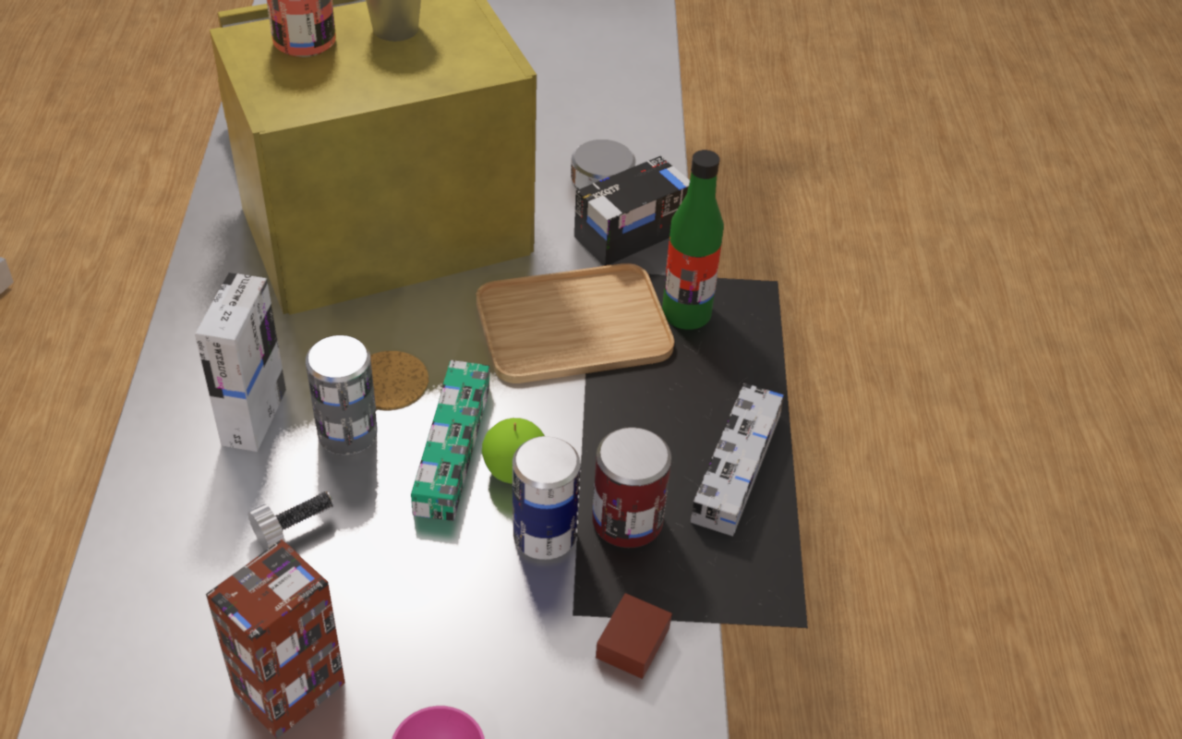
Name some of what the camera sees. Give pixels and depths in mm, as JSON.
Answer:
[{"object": "bolt", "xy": [278, 523], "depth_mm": 1363}]

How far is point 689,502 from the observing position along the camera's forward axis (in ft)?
4.775

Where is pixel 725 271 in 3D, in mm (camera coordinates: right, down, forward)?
(268, -196, 2745)

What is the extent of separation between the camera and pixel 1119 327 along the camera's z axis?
2.679 m

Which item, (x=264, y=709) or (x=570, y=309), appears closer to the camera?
(x=264, y=709)

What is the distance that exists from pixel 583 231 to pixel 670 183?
124mm

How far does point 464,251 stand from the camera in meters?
1.669

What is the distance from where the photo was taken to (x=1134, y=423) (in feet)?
8.215

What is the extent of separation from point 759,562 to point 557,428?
0.273 m

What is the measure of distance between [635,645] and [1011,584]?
1147 mm

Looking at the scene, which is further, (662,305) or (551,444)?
(662,305)

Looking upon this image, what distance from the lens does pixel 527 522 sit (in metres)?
1.355

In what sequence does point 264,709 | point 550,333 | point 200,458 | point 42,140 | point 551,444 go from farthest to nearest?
point 42,140 → point 550,333 → point 200,458 → point 551,444 → point 264,709

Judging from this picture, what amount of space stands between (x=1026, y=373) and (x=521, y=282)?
128.6 cm

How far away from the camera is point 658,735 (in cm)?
126.5

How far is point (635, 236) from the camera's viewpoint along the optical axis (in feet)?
5.592

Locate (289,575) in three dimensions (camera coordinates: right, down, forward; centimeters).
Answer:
(-25.7, 17.6, 117.2)

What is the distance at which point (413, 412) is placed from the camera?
152.8cm
